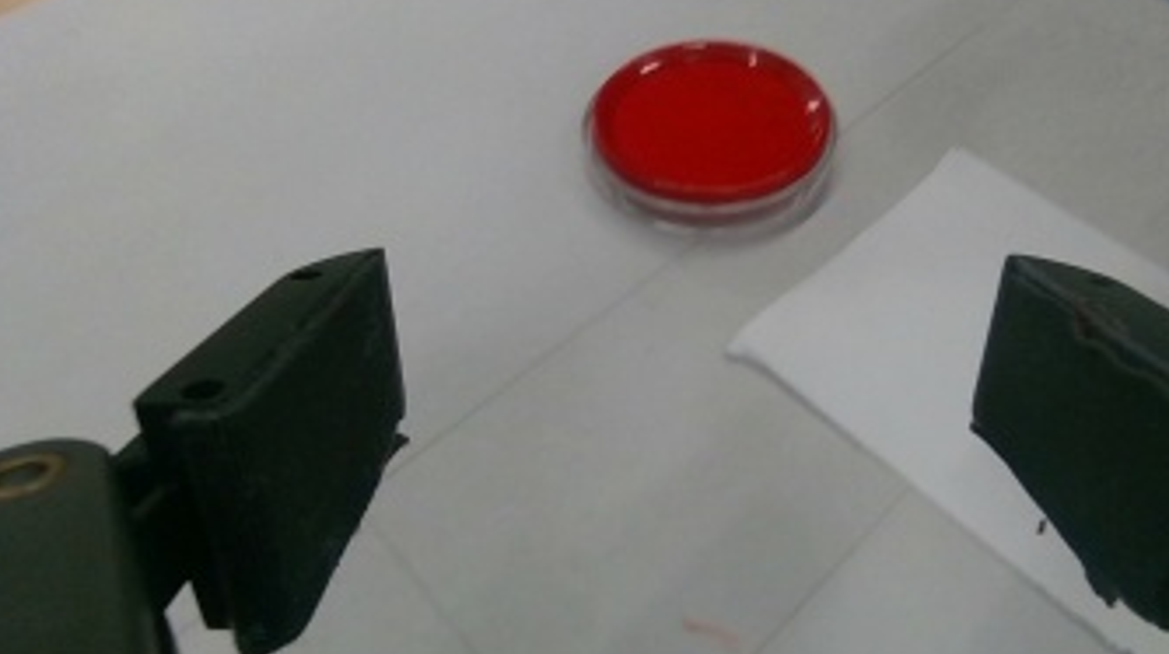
the dish at pixel (708,120) measured width:
8 cm.
the dish at pixel (708,120) distance to camera:
24 cm.
the sheet at pixel (911,330) depth (from camera):
21 cm.
